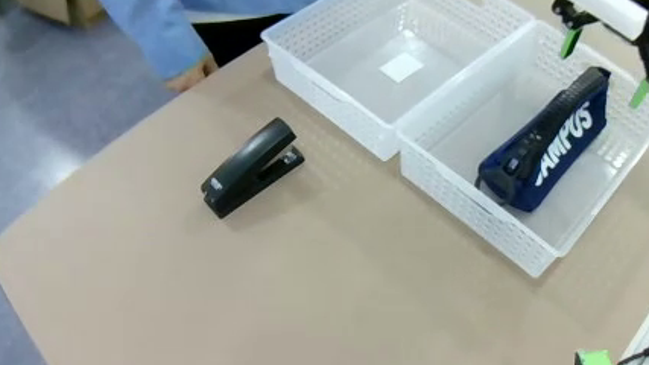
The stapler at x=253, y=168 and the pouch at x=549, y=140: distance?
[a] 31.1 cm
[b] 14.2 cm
[a] 31.1 cm

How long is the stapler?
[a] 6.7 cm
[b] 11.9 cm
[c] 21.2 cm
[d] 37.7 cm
[b] 11.9 cm

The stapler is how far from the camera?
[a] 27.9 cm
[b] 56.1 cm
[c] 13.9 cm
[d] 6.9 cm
[b] 56.1 cm

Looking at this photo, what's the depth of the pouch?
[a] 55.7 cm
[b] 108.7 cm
[a] 55.7 cm

